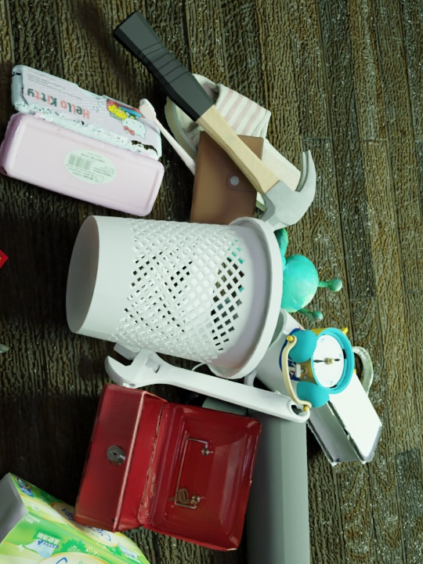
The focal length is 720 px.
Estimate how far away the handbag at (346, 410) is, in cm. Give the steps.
Endpoints: (353, 348), (371, 460)
True size ≈ 16.6 cm
Apparent size = √((371 - 353)² + (460 - 348)²) = 113 px
Distance from the camera = focal length · true size / apparent size = 720 · 16.6 / 113 = 105.8 cm
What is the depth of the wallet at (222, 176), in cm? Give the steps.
Endpoints: (240, 137), (231, 222)
True size ≈ 11.2 cm
Apparent size = √((240 - 231)² + (222 - 137)²) = 85 px
Distance from the camera = focal length · true size / apparent size = 720 · 11.2 / 85 = 94.9 cm
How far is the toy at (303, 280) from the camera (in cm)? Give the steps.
Endpoints: (274, 231), (339, 291)
True size ≈ 12.1 cm
Apparent size = √((339 - 274)² + (291 - 231)²) = 88 px
Distance from the camera = focal length · true size / apparent size = 720 · 12.1 / 88 = 99.0 cm
